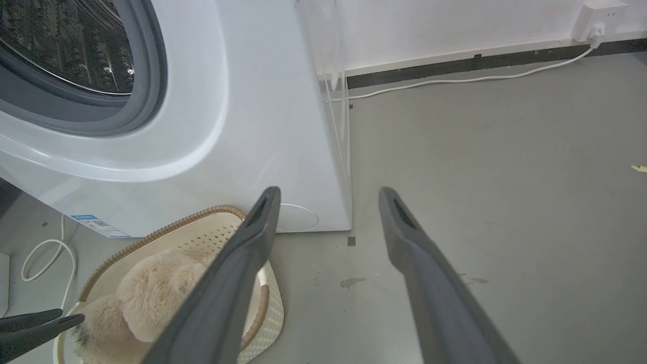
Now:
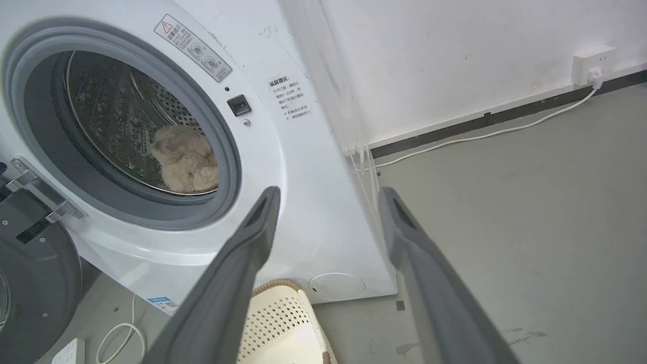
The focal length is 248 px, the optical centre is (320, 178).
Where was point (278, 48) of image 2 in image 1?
out of view
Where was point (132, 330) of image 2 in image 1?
[62, 247]
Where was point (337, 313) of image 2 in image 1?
[285, 243]
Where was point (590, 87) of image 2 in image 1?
[587, 45]
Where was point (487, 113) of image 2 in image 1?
[478, 55]
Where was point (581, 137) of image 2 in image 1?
[563, 97]
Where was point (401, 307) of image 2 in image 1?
[352, 243]
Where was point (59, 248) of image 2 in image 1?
out of view
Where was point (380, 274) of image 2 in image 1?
[337, 211]
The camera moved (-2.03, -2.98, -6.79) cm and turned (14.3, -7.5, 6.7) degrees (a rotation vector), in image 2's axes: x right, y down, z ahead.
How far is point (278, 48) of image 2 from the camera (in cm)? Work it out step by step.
Same point in image 1: out of view, so can't triangulate
Estimated depth ~ 23.6 cm
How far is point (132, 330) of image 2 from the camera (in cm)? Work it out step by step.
Same point in image 1: (62, 247)
Lens distortion: too large to triangulate
Estimated depth ~ 73.7 cm
